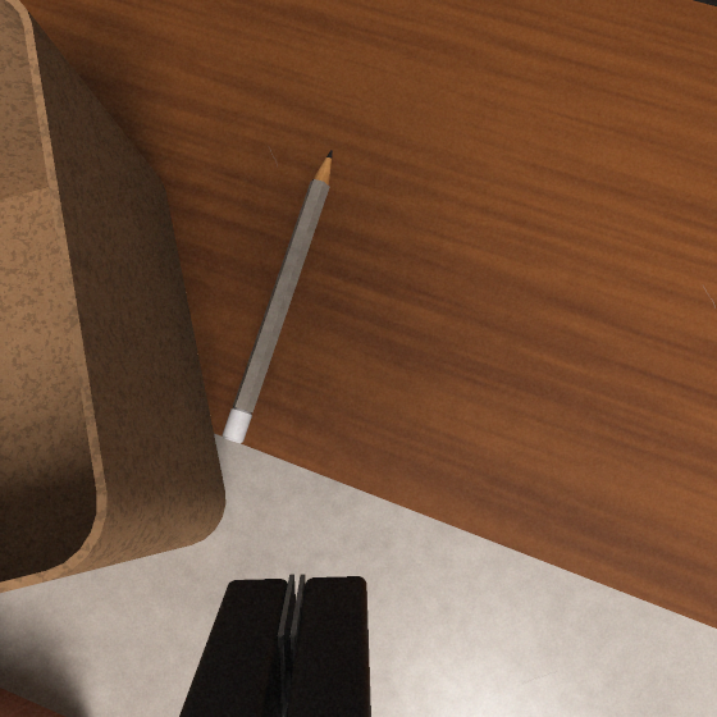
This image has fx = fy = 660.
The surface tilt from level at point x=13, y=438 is 0°.
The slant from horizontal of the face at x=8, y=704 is 90°.
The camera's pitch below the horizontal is 78°.
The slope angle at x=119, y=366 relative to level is 90°.
